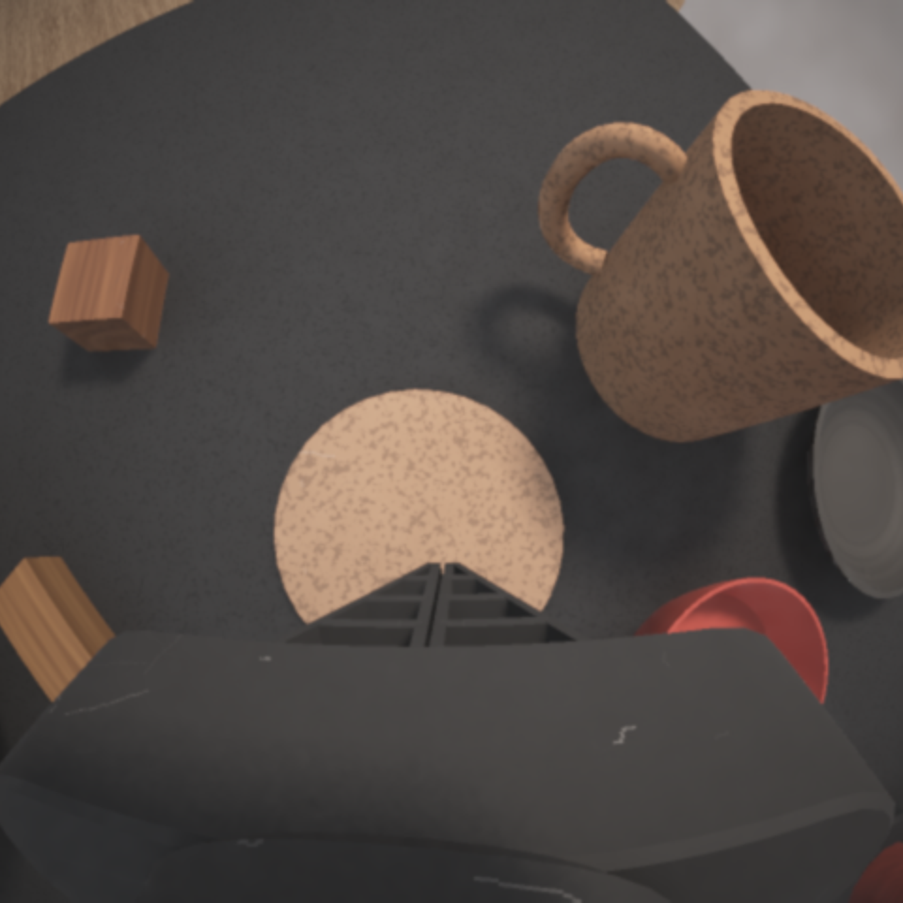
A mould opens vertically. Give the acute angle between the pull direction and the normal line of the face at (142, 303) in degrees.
~90 deg.
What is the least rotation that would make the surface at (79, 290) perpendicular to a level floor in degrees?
~90 deg.
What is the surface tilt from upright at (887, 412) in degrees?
~51 deg.
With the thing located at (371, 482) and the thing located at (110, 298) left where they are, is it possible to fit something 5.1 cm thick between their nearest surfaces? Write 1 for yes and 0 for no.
1
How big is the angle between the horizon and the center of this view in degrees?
~79 deg.
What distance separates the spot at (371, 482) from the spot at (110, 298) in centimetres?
~11.1 cm.
